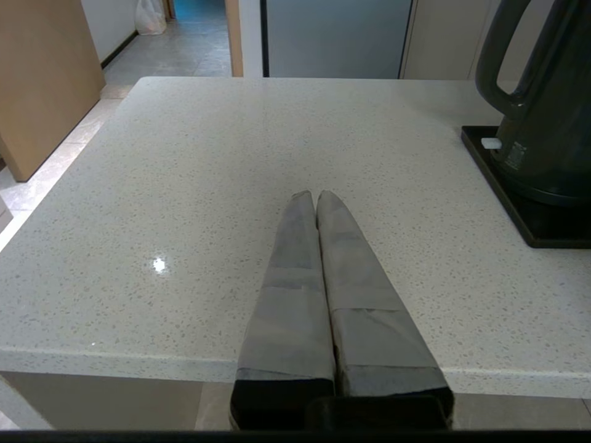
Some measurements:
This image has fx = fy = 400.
Operator: Pixel [481, 189] closer than pixel [588, 247]?
Robot: no
Operator: Distance, pixel [426, 192] to pixel [235, 324]?
Robot: around 29.6 cm
Operator: Is pixel [426, 192] further back in the scene than pixel [524, 252]?
Robot: yes
Operator: In the actual world, pixel [524, 252] is how far from pixel [588, 247]?
Robot: around 6.8 cm
Operator: Range to pixel [138, 256]?
Robot: around 41.4 cm
